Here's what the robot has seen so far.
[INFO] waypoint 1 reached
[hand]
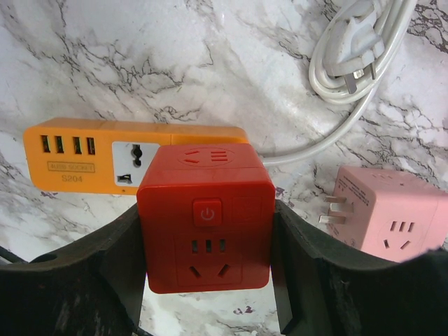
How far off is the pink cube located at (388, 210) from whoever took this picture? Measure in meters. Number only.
0.180

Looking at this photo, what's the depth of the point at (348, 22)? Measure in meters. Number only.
0.157

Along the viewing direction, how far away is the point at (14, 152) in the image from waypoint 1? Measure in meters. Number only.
0.223

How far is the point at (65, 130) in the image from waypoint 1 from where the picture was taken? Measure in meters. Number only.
0.186

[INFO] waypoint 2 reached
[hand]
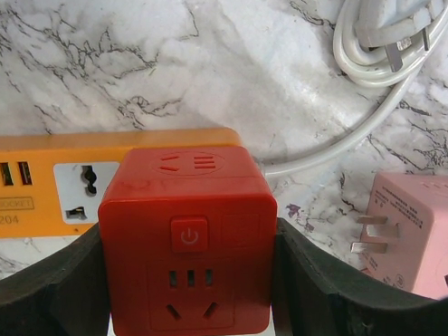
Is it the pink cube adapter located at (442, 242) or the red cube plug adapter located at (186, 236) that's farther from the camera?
pink cube adapter

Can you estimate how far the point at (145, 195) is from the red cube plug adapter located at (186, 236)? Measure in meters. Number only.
0.019

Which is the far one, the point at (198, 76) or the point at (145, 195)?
point at (198, 76)

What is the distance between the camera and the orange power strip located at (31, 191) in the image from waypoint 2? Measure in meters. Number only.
0.178

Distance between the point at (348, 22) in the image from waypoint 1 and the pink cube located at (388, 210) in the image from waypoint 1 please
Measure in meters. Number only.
0.120

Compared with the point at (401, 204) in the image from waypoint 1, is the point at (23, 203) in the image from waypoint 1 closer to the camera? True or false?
False

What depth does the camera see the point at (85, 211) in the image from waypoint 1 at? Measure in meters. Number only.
0.242

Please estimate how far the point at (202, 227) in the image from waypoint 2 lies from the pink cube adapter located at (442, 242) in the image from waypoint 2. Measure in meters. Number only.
0.125

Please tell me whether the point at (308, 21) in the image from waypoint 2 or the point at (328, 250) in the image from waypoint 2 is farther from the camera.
point at (328, 250) in the image from waypoint 2

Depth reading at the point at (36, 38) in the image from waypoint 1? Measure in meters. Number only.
0.195

